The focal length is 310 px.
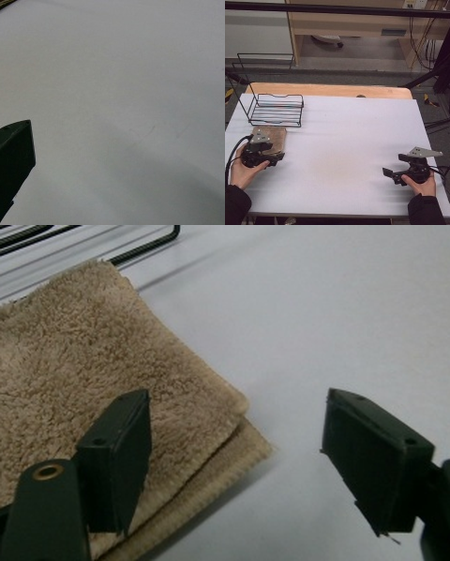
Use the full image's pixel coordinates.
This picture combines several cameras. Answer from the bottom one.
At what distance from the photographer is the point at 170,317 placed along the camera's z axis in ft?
0.555

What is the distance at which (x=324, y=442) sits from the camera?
106 mm

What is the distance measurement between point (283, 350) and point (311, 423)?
0.139ft

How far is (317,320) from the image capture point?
0.176 metres

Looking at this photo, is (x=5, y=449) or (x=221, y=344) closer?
(x=5, y=449)

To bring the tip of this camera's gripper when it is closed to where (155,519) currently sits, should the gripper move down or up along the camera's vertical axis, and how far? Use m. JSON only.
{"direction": "down", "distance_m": 0.040}

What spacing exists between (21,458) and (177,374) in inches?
2.80

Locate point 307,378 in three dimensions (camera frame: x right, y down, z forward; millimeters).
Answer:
(41, -8, 158)

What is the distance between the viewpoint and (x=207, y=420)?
0.125 m

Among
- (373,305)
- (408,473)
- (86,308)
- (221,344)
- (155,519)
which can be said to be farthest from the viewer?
(373,305)

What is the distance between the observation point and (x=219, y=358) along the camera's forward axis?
160 mm

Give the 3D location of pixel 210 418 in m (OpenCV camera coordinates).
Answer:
(-0.006, 0.011, 0.126)

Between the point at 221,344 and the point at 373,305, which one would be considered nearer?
the point at 221,344

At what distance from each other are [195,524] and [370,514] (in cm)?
6.9

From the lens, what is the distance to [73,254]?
186 millimetres

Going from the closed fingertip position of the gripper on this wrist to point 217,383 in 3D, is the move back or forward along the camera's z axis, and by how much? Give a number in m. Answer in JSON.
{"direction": "forward", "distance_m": 0.019}

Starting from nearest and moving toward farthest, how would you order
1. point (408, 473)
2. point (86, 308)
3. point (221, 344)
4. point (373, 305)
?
1. point (408, 473)
2. point (86, 308)
3. point (221, 344)
4. point (373, 305)

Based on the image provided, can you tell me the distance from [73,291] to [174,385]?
0.233 ft

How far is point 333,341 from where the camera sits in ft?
0.558

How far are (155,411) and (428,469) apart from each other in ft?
0.305

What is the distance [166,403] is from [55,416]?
0.047m

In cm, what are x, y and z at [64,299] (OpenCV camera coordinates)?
(-7.8, -4.5, 14.2)

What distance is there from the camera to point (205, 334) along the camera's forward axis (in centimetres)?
16.6

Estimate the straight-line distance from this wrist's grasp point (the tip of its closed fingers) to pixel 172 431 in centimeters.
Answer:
2.7

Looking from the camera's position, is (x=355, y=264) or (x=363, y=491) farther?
(x=355, y=264)

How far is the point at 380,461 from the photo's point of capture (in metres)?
0.076

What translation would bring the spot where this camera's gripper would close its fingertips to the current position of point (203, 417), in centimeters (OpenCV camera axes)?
(-1.1, 0.3, 1.2)
